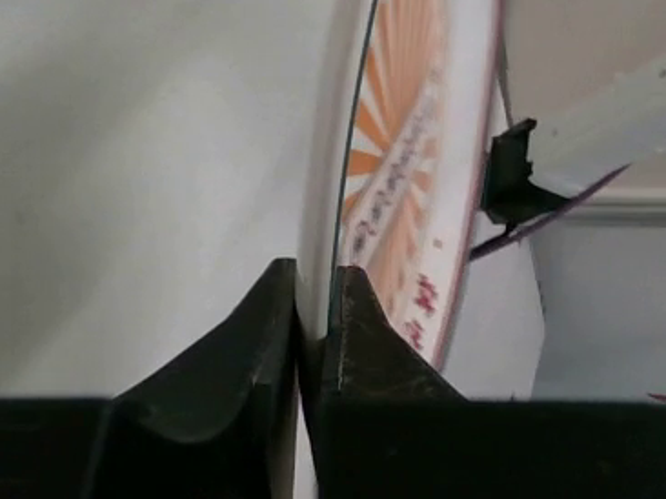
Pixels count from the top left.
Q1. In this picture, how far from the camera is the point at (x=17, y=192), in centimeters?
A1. It's roughly 31.6 cm from the lens.

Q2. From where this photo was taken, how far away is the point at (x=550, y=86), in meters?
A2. Close to 0.975 m.

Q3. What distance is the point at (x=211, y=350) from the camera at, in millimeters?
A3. About 98 mm from the camera.

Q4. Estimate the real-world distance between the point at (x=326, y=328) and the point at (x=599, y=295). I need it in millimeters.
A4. Somewhere around 1199 mm.

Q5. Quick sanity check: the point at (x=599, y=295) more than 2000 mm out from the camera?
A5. No

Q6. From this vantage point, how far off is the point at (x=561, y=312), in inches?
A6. 50.4 in from the camera.

